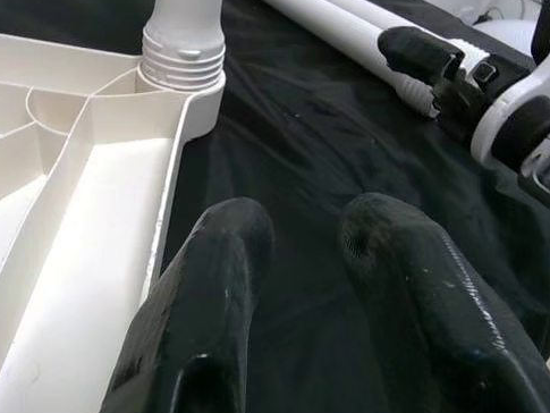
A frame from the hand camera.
> Compute the depth of pixel [216, 243] in camera coordinates. (in mm)
75
> closest to cam between pixel [323, 114] and pixel [324, 58]?
pixel [323, 114]
> whether pixel [58, 211] is farther from the viewer than pixel [282, 205]
No.
